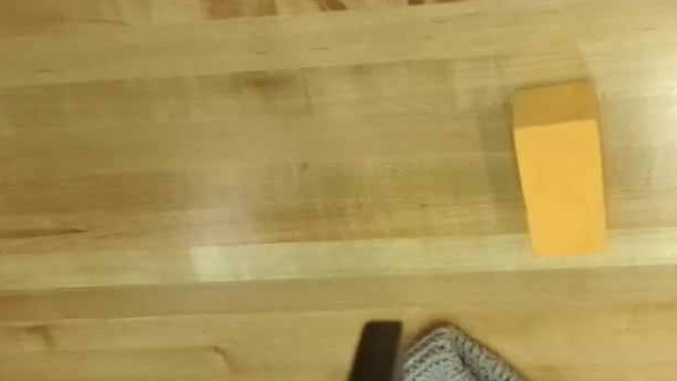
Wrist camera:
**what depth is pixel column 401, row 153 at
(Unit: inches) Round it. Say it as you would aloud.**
Sixteen inches.

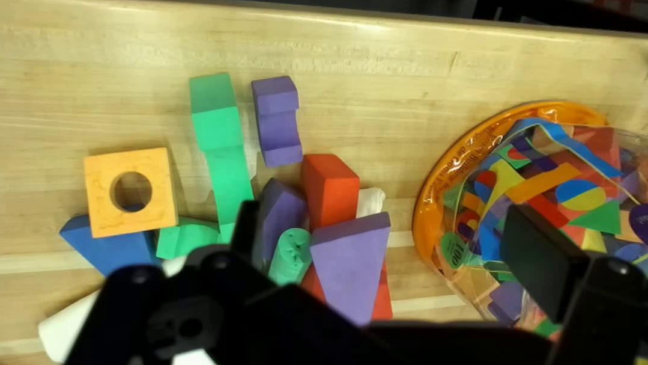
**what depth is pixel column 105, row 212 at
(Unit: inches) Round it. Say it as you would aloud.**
Fifteen inches.

